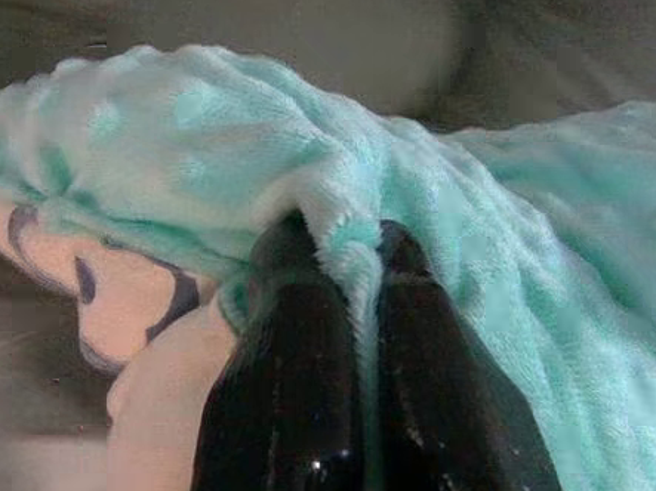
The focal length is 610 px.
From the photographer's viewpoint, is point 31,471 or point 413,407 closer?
point 413,407

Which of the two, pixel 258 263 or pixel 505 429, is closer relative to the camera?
pixel 505 429

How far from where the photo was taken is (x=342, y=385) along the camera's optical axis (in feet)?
0.211

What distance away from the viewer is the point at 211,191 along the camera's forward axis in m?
0.109

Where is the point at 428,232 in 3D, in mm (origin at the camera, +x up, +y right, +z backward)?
(2, 18, -107)

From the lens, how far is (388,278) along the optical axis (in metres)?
0.077

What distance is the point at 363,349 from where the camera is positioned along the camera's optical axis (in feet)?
0.234

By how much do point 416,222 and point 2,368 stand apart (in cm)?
97.2

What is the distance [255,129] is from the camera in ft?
0.363

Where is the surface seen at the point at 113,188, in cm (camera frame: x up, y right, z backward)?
(1.2, -4.4, -12.1)

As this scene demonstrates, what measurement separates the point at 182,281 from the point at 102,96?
0.044 metres

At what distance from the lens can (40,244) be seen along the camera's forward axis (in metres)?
0.136

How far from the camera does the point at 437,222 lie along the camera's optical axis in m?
0.108

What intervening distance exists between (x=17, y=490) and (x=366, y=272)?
93.8 centimetres

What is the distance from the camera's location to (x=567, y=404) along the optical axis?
0.317 feet

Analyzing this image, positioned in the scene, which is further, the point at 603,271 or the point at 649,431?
the point at 603,271
